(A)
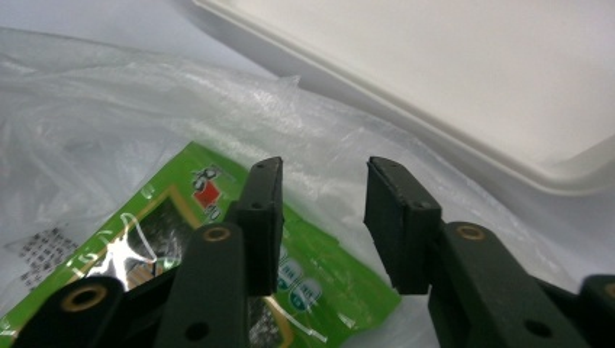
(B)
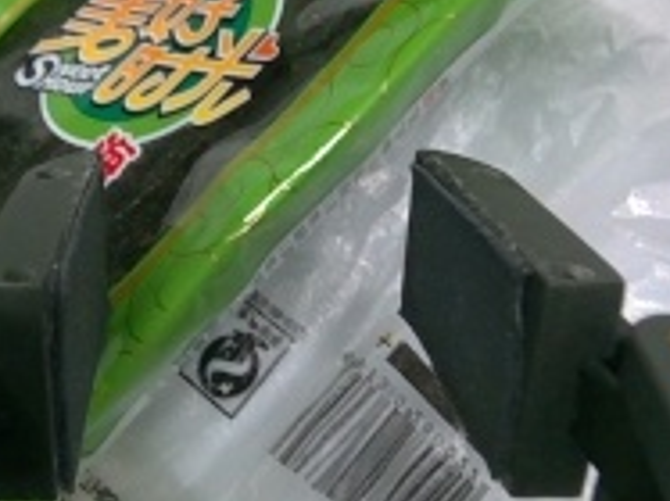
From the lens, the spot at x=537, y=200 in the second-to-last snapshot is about 13 cm away.
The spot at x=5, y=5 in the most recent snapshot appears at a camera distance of 16 cm.
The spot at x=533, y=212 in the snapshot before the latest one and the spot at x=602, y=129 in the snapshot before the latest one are 5 cm apart.
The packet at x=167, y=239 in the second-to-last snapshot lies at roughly 14 cm from the camera.
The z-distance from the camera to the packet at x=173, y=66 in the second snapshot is 14 cm.
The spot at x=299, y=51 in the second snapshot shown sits 13 cm from the camera.
